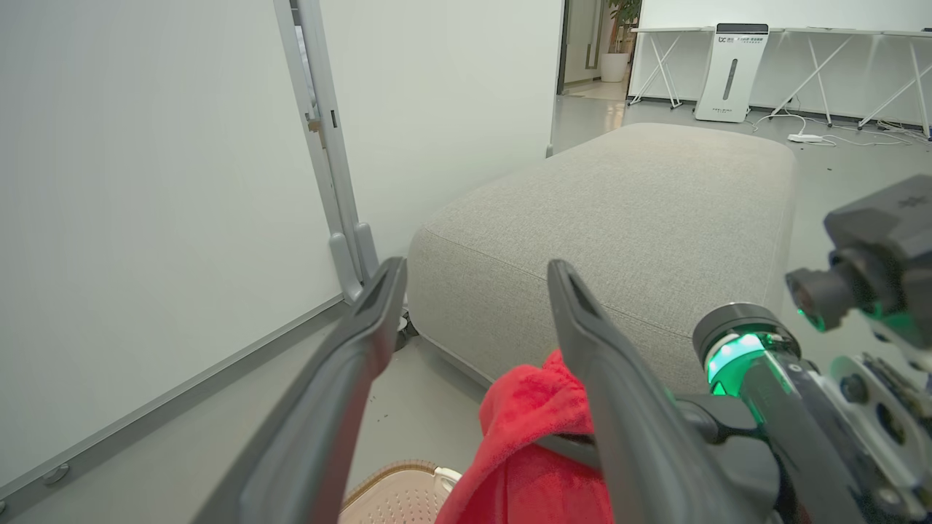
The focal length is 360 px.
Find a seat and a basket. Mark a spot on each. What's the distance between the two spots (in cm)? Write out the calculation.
Seat: pixel (619, 212), depth ≈ 56.6 cm
Basket: pixel (400, 499), depth ≈ 45.8 cm
Difference in the image plane ≈ 50.7 cm
Depth difference = 56.6 - 45.8 = 10.8 cm
Distance = √(difference in the image plane² + depth difference²) = √(50.7² + 10.8²) = 51.8 cm
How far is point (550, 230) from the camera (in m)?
0.541
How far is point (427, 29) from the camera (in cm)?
83.5
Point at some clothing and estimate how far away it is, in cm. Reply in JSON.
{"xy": [524, 430], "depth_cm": 10.8}
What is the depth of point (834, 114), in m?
2.795
